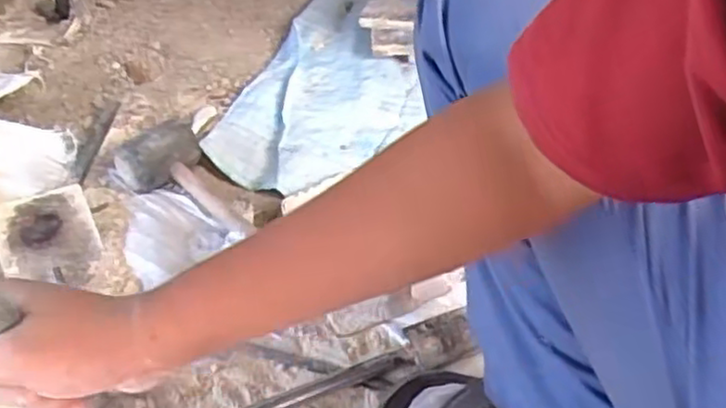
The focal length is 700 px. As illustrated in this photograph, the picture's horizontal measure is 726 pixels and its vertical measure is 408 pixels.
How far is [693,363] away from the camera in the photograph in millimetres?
420

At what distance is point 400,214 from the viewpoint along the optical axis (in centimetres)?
40.6

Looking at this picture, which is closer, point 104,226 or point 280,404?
point 280,404

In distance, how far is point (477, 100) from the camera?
41.1 centimetres

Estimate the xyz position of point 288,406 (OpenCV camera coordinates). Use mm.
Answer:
(-72, 196, 675)

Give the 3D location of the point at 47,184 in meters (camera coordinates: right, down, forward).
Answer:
(-0.419, -0.025, 0.929)

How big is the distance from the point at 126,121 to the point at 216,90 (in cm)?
14.0

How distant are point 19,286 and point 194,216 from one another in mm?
488

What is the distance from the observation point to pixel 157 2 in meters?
1.22

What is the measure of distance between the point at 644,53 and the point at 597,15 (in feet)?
0.09

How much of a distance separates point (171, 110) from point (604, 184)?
2.607ft

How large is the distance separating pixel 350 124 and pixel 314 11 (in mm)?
262

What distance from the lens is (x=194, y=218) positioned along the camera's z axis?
34.51 inches

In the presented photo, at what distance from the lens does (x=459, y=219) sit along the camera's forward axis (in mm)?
412

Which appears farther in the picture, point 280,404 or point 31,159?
point 31,159

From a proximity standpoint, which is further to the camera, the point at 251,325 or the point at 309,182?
the point at 309,182

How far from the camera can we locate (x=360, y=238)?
40.6 cm

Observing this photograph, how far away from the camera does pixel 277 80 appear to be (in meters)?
1.06

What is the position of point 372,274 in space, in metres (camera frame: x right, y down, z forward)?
(0.006, 0.042, 0.415)

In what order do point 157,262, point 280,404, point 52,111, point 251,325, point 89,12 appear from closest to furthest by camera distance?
point 251,325 → point 280,404 → point 157,262 → point 52,111 → point 89,12

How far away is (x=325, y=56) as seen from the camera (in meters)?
1.11

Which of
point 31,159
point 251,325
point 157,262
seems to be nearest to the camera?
point 251,325

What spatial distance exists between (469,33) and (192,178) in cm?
47.4
